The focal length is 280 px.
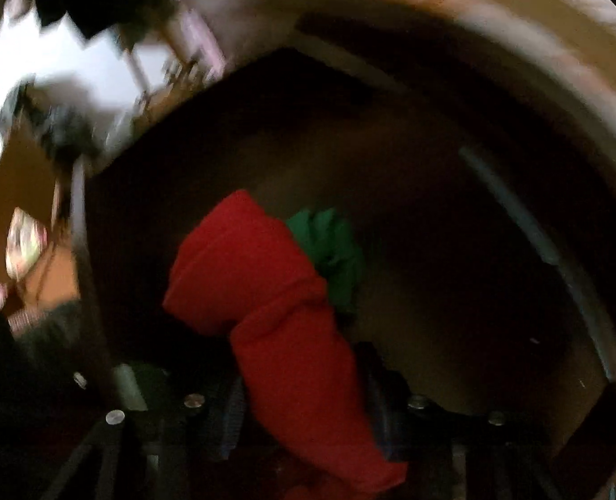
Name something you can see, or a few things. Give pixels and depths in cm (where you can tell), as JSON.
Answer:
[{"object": "dark drawer", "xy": [543, 242]}, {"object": "green garment", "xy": [331, 255], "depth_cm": 16.4}, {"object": "rolled red underwear", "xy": [255, 273], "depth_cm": 9.2}]

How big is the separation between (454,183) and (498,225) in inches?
1.95

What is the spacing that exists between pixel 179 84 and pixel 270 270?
1.48 metres

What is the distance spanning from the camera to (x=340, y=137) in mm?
230

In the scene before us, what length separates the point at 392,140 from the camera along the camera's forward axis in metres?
0.22

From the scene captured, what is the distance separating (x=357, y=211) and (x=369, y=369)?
132 mm

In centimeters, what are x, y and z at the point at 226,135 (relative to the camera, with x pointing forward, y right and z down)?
(24.3, -7.8, -11.2)

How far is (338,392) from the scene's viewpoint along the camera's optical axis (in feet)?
0.28

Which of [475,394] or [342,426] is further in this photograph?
[475,394]

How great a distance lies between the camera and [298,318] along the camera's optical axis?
3.64 inches

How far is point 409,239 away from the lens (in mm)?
187

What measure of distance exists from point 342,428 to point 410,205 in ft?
0.54

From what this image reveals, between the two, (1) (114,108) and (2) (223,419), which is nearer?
(2) (223,419)

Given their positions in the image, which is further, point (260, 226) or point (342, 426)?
point (260, 226)

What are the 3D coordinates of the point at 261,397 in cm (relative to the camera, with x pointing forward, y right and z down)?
(8.5, -1.6, 5.1)

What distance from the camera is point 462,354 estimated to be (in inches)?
5.89

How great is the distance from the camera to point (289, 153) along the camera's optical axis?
229 mm

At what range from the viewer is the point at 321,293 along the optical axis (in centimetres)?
9.9
